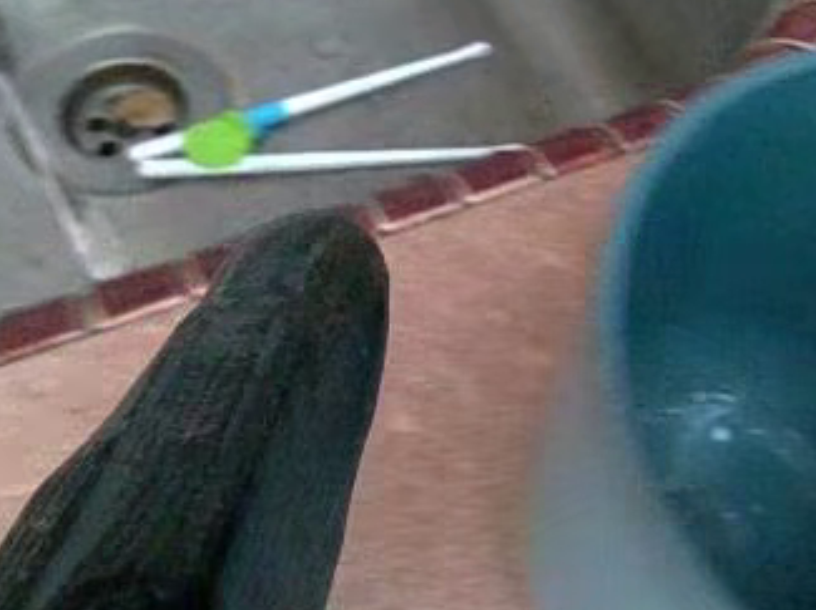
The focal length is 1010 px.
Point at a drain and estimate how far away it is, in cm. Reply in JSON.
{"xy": [124, 89], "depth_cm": 42.1}
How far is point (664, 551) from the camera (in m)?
0.102
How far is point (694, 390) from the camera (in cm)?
17.9
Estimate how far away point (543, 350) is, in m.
0.207
